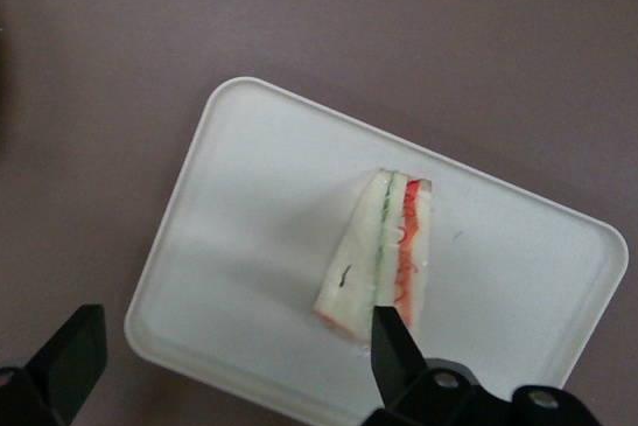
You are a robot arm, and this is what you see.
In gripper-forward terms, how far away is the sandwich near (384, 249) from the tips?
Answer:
around 21.6 centimetres
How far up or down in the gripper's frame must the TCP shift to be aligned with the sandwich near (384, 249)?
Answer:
down 5.4 centimetres
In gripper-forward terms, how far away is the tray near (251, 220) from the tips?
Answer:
around 22.3 centimetres
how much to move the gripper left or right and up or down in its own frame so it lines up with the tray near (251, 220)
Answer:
left 0.8 centimetres, then down 3.0 centimetres
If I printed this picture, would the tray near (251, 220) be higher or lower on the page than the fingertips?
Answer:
higher
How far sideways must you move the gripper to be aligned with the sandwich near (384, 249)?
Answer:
right 10.6 centimetres
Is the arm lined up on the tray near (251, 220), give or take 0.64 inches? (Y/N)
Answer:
N
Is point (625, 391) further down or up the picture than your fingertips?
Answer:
down
